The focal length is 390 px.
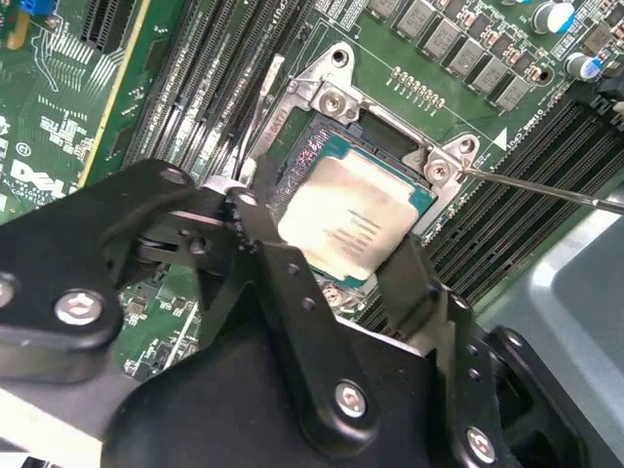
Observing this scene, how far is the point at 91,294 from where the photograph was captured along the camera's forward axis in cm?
6.0

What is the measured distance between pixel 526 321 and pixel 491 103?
92 millimetres

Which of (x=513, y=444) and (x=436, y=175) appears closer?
(x=513, y=444)

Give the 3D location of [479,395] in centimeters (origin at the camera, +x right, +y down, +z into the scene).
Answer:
(3.5, 3.4, 7.9)

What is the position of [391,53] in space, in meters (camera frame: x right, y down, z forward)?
(0.027, -0.059, 0.127)

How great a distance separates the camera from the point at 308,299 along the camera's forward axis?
7.9 cm

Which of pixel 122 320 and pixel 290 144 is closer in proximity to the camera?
pixel 122 320

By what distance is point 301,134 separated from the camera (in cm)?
13.9

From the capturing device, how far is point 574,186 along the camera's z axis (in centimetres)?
15.1

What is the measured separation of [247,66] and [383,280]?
0.089 meters

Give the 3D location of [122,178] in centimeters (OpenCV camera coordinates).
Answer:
(-4.5, -1.3, 9.2)

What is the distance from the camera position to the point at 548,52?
12.7 cm

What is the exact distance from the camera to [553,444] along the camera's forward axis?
87mm

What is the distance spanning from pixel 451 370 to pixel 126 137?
0.121 m

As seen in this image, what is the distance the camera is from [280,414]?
0.061 meters

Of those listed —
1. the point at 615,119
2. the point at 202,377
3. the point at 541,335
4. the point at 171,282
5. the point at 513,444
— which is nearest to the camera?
the point at 202,377

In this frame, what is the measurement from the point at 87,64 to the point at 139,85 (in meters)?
0.029

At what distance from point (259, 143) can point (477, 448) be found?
0.113 meters

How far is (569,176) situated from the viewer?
0.486ft

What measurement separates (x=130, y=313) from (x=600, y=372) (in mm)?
194

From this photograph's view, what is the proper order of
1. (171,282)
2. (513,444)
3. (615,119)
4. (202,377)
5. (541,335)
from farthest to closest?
(171,282), (541,335), (615,119), (513,444), (202,377)

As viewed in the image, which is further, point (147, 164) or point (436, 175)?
point (436, 175)

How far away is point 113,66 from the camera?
12.9cm
